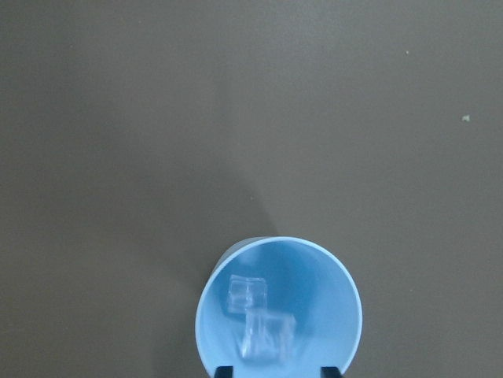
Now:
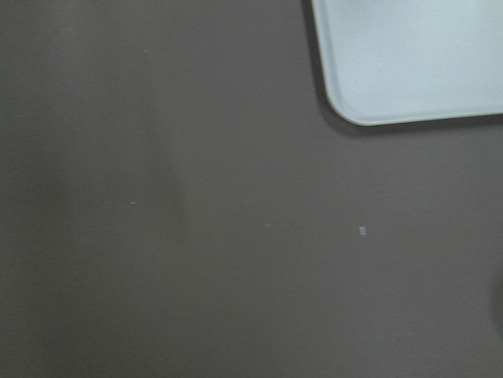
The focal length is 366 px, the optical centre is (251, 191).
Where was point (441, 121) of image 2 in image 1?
out of view
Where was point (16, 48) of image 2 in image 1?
out of view
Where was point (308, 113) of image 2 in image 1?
out of view
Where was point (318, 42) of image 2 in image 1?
out of view
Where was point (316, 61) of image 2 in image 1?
out of view
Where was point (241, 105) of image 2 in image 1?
out of view
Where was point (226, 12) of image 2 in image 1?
out of view
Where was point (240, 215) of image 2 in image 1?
out of view
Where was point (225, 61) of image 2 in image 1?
out of view
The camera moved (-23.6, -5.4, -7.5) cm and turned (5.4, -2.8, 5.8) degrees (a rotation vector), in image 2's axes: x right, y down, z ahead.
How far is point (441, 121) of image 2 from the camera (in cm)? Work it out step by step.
Match in image 1: out of view, so can't triangulate
Depth ≈ 32.6 cm
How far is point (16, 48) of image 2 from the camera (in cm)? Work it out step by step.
Match in image 1: out of view, so can't triangulate
Depth ≈ 30.5 cm
